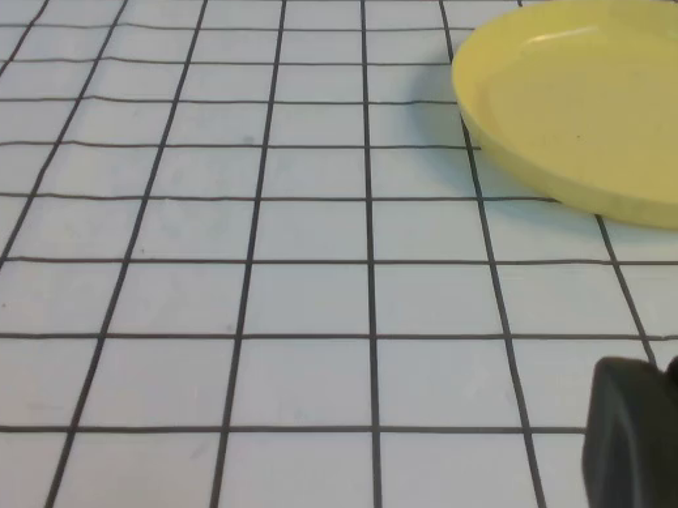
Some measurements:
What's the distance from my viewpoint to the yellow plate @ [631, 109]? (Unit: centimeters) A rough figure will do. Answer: Around 37 cm.
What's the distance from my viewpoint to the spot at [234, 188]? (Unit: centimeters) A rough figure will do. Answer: Around 33 cm.
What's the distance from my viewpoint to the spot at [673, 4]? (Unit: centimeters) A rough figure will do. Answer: Around 42 cm.
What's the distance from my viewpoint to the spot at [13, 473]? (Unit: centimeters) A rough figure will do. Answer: Around 24 cm.
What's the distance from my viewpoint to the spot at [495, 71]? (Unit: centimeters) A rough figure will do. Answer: Around 40 cm.
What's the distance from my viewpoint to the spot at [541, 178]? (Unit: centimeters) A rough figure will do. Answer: Around 32 cm.
